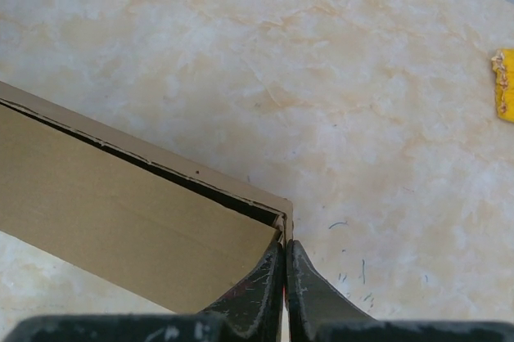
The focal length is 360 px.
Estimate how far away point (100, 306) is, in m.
0.347
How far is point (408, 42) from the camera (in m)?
0.408
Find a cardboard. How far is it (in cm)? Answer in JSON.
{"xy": [161, 225], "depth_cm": 18.1}
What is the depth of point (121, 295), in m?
0.350
